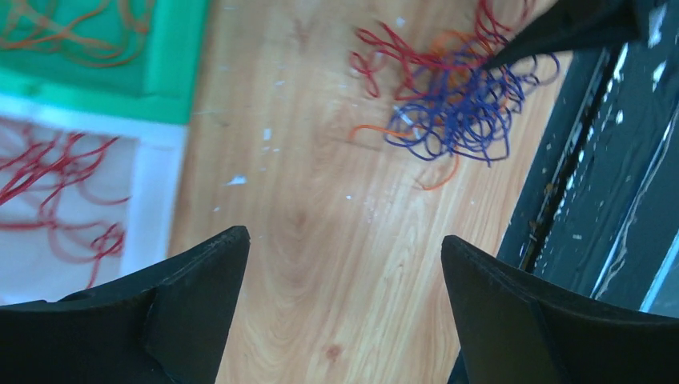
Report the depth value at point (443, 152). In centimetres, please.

27.3 cm

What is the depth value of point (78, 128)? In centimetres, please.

17.5 cm

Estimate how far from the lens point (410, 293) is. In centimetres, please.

30.0 cm

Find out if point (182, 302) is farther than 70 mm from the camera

yep

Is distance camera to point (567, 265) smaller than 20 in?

yep

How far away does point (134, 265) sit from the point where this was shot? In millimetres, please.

228 mm

